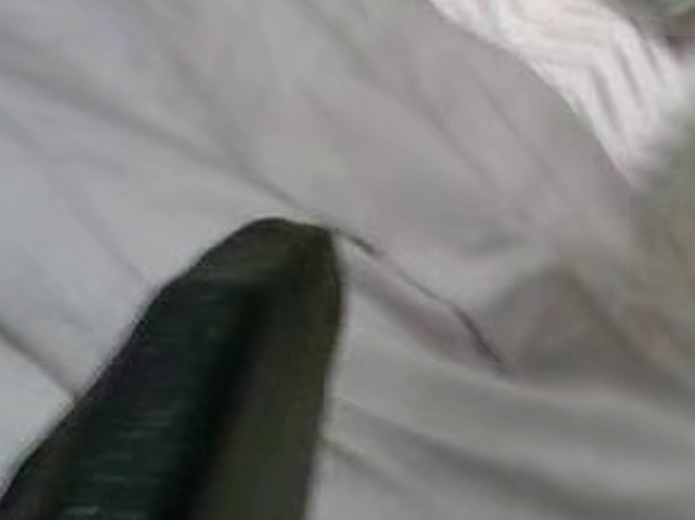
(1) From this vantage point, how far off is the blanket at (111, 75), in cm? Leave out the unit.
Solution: 35.8
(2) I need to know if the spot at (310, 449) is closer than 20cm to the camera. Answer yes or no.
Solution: yes
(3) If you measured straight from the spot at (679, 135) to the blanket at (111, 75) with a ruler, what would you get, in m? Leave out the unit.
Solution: 0.234
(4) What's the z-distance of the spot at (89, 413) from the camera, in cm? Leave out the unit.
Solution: 7.2
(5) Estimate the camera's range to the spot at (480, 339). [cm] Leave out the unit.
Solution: 33.9
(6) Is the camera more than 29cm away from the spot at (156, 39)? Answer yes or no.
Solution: yes
